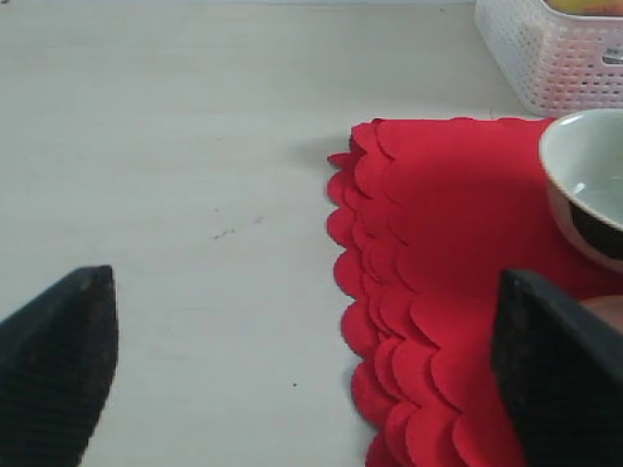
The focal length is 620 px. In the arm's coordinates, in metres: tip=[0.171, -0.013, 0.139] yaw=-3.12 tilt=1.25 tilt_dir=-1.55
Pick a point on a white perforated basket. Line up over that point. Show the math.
White perforated basket: at (565, 64)
Spot straight below the gripper: below the image
Offset right in the image ~ 0.185 m
Offset up in the image ~ 0.305 m
Image right, in the arm's axes = (cos(yaw), sin(yaw)) = (cos(-3.12), sin(-3.12)) = (-1.000, -0.022)
Image up, in the arm's axes = (-sin(yaw), cos(yaw)) = (0.022, -1.000)
Move = offset right * image right + offset up * image up = 0.185 * (-1.000, -0.022) + 0.305 * (0.022, -1.000) = (-0.178, -0.309) m
New position = tip + move = (0.171, -0.013) + (-0.178, -0.309) = (-0.007, -0.322) m
Length of the move = sqrt((-0.178)**2 + (-0.309)**2) = 0.357 m
Lined up to begin with (within 0.02 m)? 0.357 >= 0.02, so no
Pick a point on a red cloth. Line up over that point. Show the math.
Red cloth: at (439, 199)
Spot straight below the gripper: below the image
Offset right in the image ~ 0.084 m
Offset up in the image ~ 0.199 m
Image right, in the arm's axes = (cos(yaw), sin(yaw)) = (cos(-3.12), sin(-3.12)) = (-1.000, -0.022)
Image up, in the arm's axes = (-sin(yaw), cos(yaw)) = (0.022, -1.000)
Move = offset right * image right + offset up * image up = 0.084 * (-1.000, -0.022) + 0.199 * (0.022, -1.000) = (-0.080, -0.201) m
New position = tip + move = (0.171, -0.013) + (-0.080, -0.201) = (0.091, -0.214) m
Length of the move = sqrt((-0.080)**2 + (-0.201)**2) = 0.216 m
Lined up to begin with (within 0.02 m)? 0.216 >= 0.02, so no
